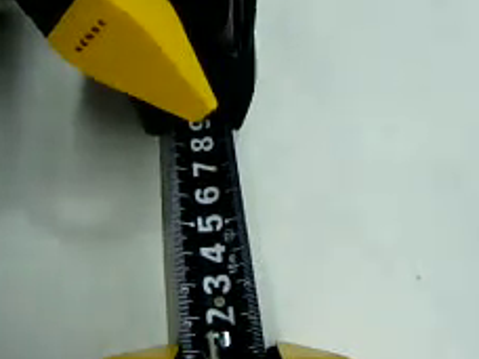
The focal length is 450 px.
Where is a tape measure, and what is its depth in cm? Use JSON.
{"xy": [221, 341], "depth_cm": 11.4}
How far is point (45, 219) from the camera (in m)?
0.15
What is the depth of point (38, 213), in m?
0.15
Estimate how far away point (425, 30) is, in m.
0.20
